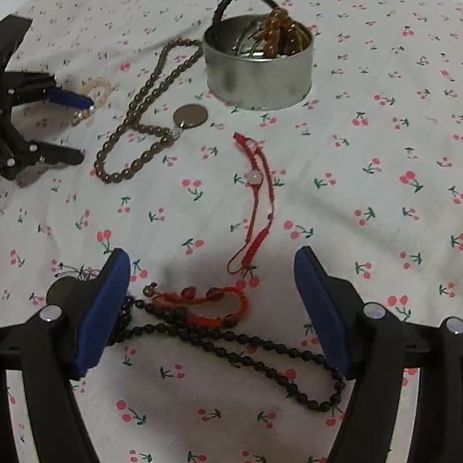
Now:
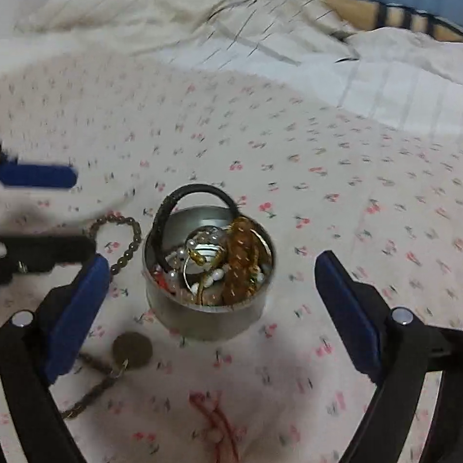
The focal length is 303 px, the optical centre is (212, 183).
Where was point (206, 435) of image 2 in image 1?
[247, 178]
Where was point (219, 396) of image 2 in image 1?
[261, 143]
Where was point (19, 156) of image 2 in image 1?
[97, 21]
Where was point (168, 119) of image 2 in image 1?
out of view
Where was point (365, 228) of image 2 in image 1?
[400, 45]
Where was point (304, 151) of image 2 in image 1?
out of view
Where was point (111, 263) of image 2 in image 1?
[179, 67]
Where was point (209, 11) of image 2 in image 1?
out of view
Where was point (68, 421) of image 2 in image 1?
[124, 181]
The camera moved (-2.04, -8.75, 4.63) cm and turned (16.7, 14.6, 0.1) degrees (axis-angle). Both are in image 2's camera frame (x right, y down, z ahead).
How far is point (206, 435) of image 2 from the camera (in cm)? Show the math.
Match in image 1: (247, 178)
Lens distortion: too large to triangulate
Depth ~ 12.0 cm
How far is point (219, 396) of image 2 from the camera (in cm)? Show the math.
Match in image 1: (261, 143)
Lens distortion: too large to triangulate
Depth ~ 13.8 cm
